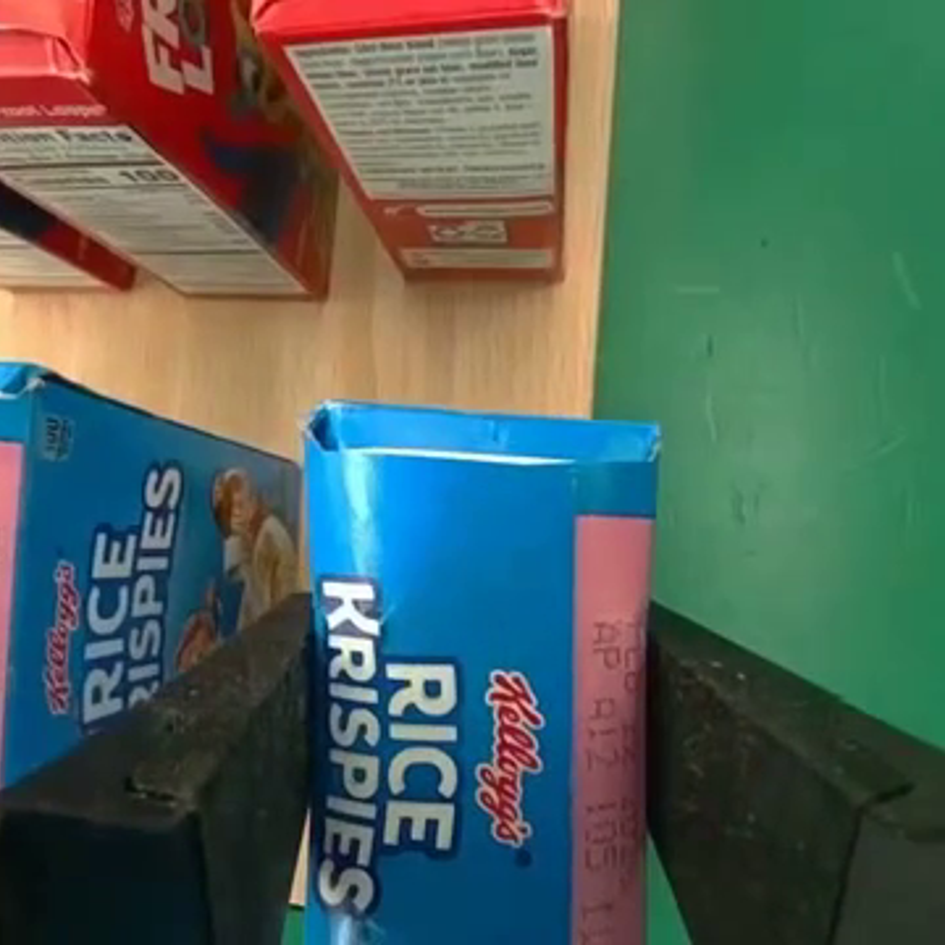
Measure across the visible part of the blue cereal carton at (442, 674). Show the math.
Actual span: about 3.4 cm
Edges: (311, 674), (641, 674)
Span in the image = 641 - 311 = 330 px
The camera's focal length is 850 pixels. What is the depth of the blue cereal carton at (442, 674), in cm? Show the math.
Depth = focal length * actual span / span in the image = 850 * 3.4 / 330 = 8.8 cm
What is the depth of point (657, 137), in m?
0.264
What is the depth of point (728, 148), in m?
0.259
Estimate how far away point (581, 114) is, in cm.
22.4
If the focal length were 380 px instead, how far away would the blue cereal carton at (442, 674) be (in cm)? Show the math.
Depth = focal length * actual span / span in the image = 380 * 3.4 / 330 = 3.9 cm
